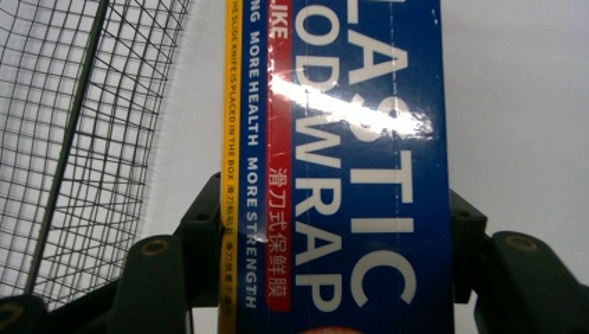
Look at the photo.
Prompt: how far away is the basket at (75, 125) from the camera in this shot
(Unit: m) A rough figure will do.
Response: It's about 0.14 meters away.

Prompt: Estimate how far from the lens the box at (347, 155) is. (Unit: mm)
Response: 73 millimeters from the camera.

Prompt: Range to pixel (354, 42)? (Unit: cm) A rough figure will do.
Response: Its depth is about 8 centimeters.

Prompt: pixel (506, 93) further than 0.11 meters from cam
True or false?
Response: True

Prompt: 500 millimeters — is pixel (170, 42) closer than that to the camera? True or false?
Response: True

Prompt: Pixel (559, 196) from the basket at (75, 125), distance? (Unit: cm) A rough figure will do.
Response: About 28 centimeters, straight-line.

